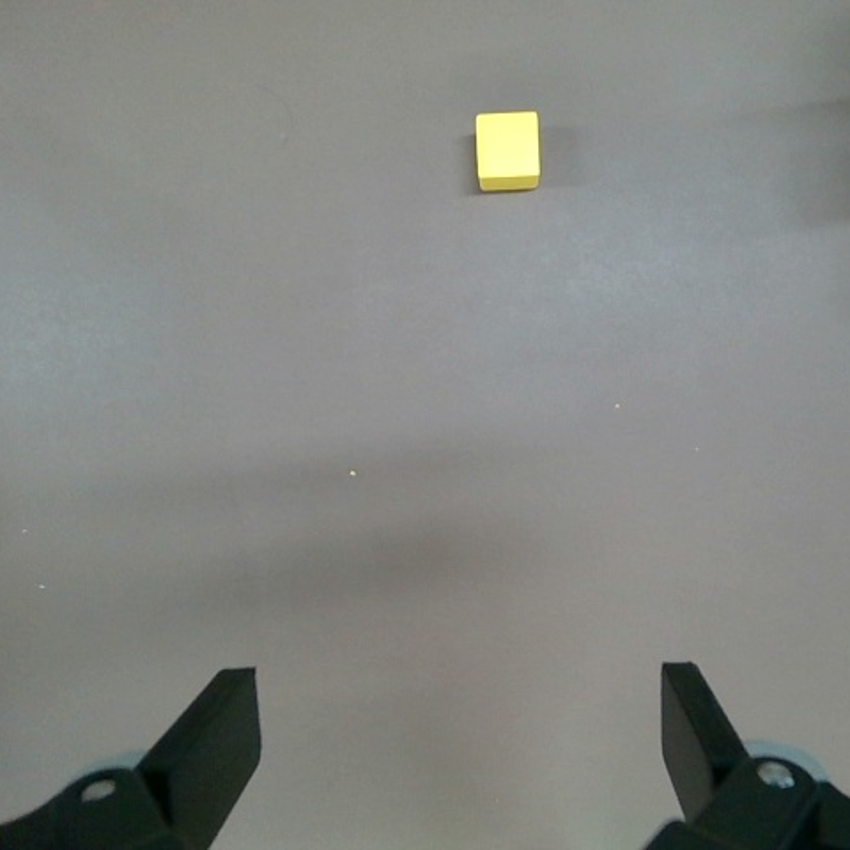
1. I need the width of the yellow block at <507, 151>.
Maybe 2.0in.
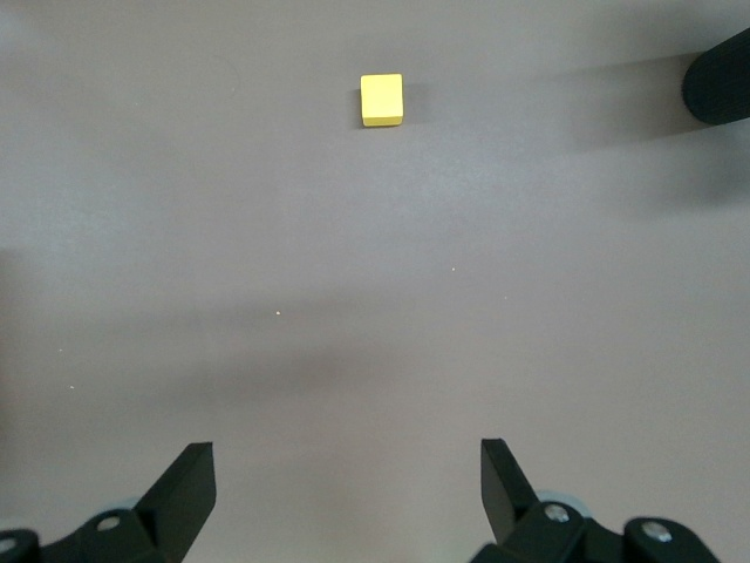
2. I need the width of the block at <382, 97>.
Maybe 2.0in.
